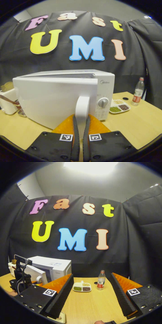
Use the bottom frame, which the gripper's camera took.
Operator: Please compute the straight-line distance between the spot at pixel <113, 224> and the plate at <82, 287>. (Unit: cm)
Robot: approx. 93.2cm
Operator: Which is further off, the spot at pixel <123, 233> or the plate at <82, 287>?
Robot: the spot at pixel <123, 233>
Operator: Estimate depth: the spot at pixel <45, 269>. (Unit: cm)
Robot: approx. 44.7cm
